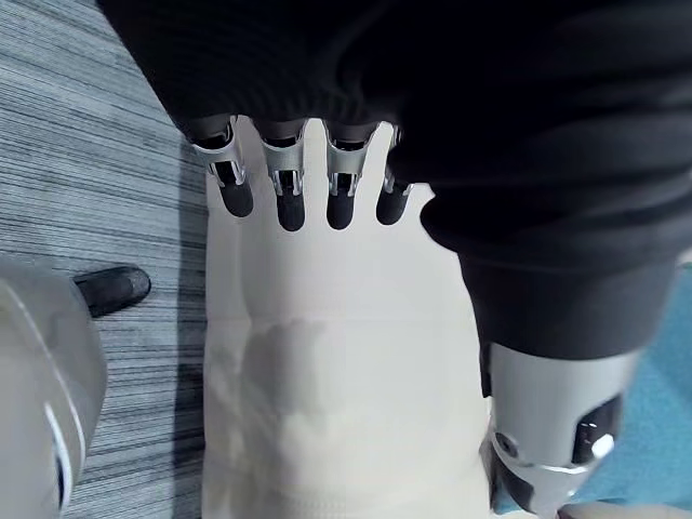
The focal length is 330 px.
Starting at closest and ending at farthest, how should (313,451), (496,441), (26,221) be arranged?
1. (496,441)
2. (313,451)
3. (26,221)

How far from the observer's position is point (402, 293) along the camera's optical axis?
1.073ft

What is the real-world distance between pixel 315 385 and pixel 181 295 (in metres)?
0.388

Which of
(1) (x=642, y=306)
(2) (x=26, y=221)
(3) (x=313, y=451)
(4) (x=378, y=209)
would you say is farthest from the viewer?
(2) (x=26, y=221)

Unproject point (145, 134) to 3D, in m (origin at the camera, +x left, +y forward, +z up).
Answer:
(0.370, 0.577, 0.238)

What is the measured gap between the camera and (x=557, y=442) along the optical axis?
0.272 feet

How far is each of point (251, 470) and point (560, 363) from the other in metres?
0.358

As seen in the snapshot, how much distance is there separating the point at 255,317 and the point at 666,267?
1.064 feet

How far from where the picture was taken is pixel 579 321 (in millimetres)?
64

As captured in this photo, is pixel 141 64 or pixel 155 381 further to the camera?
pixel 155 381

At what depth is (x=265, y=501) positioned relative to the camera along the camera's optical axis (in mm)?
324

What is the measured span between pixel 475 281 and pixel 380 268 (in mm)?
243

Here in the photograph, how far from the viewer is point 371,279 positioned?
1.029 feet

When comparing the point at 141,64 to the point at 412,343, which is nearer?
the point at 141,64

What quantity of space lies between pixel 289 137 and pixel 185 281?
1.766ft

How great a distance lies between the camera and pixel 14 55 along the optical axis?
0.482m

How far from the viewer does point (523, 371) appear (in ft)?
0.247

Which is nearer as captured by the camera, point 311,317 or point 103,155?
point 311,317

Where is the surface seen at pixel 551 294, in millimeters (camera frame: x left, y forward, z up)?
(-39, 64, -5)

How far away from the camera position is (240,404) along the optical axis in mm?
349

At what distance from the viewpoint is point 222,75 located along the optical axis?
0.223 ft

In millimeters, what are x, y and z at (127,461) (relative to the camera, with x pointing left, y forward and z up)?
(359, 513, -301)

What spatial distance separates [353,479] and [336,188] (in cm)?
27.6
